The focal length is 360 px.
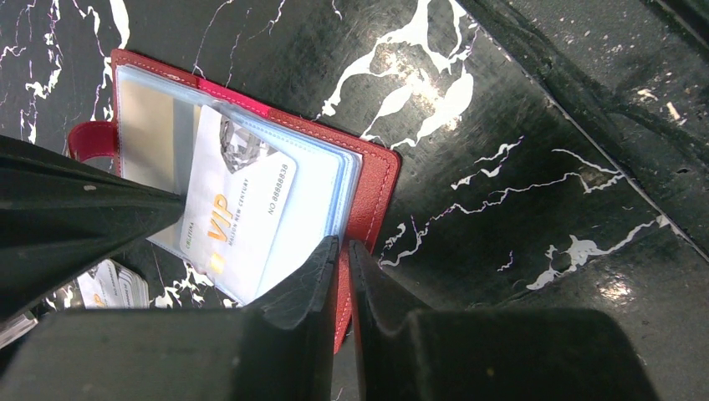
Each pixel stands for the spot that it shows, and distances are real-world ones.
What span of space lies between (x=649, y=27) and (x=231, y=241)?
0.577 ft

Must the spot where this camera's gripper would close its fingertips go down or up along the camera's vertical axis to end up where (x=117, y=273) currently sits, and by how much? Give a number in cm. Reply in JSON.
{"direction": "down", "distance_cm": 3.0}

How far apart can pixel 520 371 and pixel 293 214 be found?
13.0 cm

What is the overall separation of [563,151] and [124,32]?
0.20 metres

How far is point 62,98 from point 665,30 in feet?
0.97

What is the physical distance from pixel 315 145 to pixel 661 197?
4.60 inches

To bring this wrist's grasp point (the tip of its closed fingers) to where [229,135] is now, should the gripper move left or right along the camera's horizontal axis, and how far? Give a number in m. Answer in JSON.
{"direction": "left", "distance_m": 0.048}

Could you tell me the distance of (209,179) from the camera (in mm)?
168

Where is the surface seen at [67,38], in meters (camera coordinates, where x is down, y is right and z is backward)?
(-0.094, -0.159, -0.202)

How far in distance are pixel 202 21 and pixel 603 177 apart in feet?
0.54

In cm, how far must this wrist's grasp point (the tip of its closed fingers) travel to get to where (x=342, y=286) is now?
2.2

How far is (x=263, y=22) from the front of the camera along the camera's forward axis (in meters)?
0.14

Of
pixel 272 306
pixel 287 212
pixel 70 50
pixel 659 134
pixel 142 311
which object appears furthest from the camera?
pixel 70 50

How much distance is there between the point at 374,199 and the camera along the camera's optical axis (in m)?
0.14

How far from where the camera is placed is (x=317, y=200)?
0.15 metres

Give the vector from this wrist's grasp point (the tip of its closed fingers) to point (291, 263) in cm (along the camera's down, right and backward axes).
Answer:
(0.9, -2.3, -1.5)

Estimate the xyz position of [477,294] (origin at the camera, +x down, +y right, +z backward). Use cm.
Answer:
(3.4, 4.9, -13.6)

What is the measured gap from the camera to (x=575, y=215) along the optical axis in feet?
0.37

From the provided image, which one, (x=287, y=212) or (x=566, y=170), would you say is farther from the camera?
(x=287, y=212)

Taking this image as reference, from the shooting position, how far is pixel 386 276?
0.10 m

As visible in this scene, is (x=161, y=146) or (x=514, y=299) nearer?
(x=514, y=299)

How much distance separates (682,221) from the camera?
0.11 meters

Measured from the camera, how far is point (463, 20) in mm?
111

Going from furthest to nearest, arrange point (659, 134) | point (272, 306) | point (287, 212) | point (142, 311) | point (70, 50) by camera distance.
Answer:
1. point (70, 50)
2. point (287, 212)
3. point (659, 134)
4. point (272, 306)
5. point (142, 311)

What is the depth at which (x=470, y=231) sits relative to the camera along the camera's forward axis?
130mm

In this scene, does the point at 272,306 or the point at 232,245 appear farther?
the point at 232,245

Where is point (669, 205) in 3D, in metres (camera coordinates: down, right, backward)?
(0.001, 0.102, -0.113)
